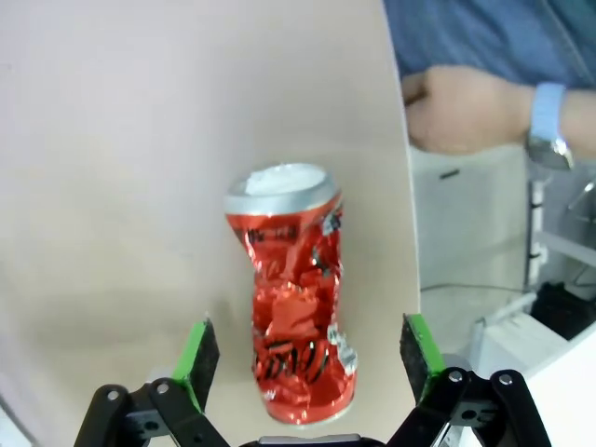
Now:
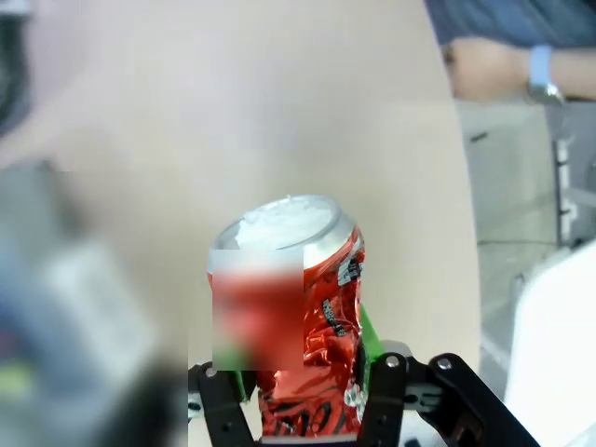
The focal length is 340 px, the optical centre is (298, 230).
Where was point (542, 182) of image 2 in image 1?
[513, 224]
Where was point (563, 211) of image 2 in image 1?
[533, 255]
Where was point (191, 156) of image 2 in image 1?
[27, 267]
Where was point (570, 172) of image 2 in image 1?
[544, 215]
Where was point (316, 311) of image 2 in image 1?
moved
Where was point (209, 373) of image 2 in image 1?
on the gripper
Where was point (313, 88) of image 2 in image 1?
[181, 180]
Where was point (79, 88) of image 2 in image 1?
out of view
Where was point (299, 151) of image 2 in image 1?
[160, 274]
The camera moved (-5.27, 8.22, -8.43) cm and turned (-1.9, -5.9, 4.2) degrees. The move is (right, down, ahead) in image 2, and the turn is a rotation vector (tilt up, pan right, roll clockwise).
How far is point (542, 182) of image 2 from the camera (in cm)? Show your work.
Match in image 1: (513, 224)
Lens distortion: too large to triangulate
Estimated depth: about 127.5 cm
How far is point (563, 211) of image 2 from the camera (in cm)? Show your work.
Match in image 1: (533, 255)
Lens distortion: too large to triangulate
Estimated depth: about 130.8 cm
